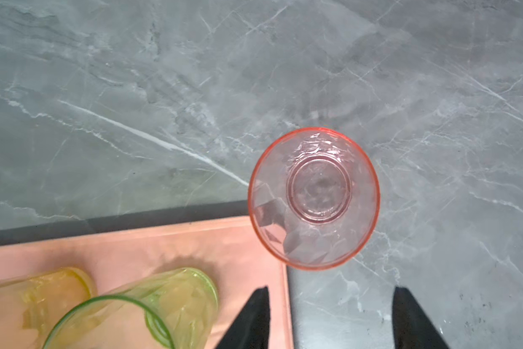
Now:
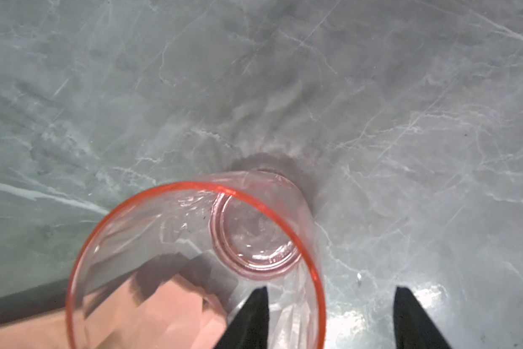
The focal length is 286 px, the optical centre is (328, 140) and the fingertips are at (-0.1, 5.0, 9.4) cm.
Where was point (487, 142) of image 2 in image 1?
[472, 158]
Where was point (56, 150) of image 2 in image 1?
[192, 120]
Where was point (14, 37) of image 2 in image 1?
[182, 47]
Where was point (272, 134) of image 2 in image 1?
[334, 131]
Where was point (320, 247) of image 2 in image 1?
[355, 212]
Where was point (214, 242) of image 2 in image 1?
[286, 195]
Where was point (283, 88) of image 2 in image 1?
[345, 103]
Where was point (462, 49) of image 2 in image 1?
[460, 97]
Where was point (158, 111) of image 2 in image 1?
[263, 105]
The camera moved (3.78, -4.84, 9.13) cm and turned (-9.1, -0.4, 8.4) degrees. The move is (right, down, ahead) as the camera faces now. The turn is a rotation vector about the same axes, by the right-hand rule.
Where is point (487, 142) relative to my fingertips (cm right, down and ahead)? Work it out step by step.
In image 1: (472, 158)
Lens distortion: small
Without the rotation = (472, 158) rotated by (9.1, 0.4, -8.4) degrees = (473, 91)
Disparity in y = 91 - 142 = -51 px
Pixels from centre = 91 - 140 = -49 px
Depth = (focal length * move down - pixels from centre * move ahead) / disparity = (286 * (-4.84) - (-49) * 9.13) / (-51) = (-1384.24 - (-447.37)) / (-51) = -936.87 / (-51) = 18.4 cm
Right of the camera = (x - centre x) * depth / focal length = (487 - 328) * 18.4 / 286 = 10.2 cm
Down from the camera = (y - centre y) * depth / focal length = (142 - 140) * 18.4 / 286 = 0.1 cm
From the fingertips = (right, down, depth) - fingertips = (10.2, 0.1, 18.4) - (-0.1, 5.0, 9.4) = (10.3, -4.9, 9.0) cm
Would closing now pinch that exact spot? no
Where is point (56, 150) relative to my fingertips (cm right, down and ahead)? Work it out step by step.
In image 1: (192, 120)
Lens distortion: small
Without the rotation = (192, 120) rotated by (9.1, 0.4, -8.4) degrees = (187, 94)
Disparity in x = 187 - 56 = 131 px
Pixels from centre = 187 - 328 = -141 px
Depth = (focal length * move right - pixels from centre * move ahead) / disparity = (286 * 3.78 - (-141) * 9.13) / 131 = (1081.08 - (-1287.33)) / 131 = 2368.41 / 131 = 18.1 cm
Right of the camera ≈ -17.4 cm
Down from the camera ≈ 0.6 cm
From the fingertips = (right, down, depth) - fingertips = (-17.4, 0.6, 18.1) - (-0.1, 5.0, 9.4) = (-17.3, -4.4, 8.7) cm
Would closing now pinch that exact spot? no
